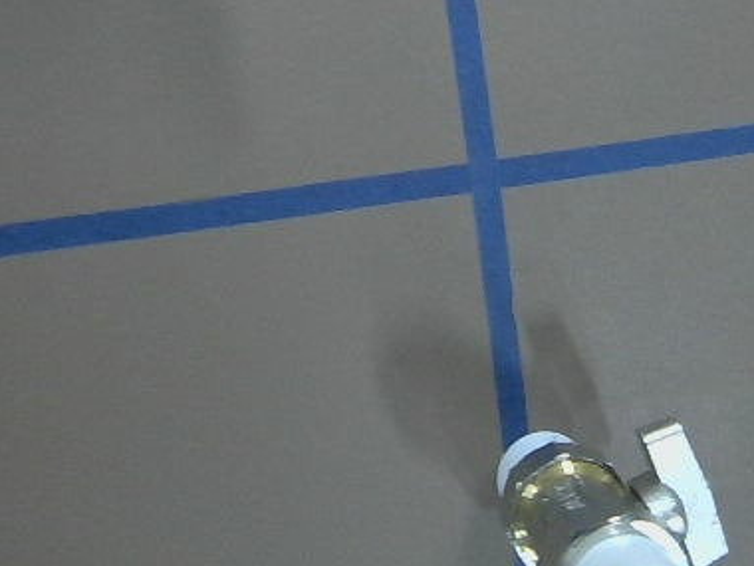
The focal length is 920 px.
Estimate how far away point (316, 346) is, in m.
0.31
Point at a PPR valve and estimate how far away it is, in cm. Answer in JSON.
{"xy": [616, 547], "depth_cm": 24.5}
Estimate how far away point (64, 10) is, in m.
0.29
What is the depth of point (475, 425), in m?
0.32
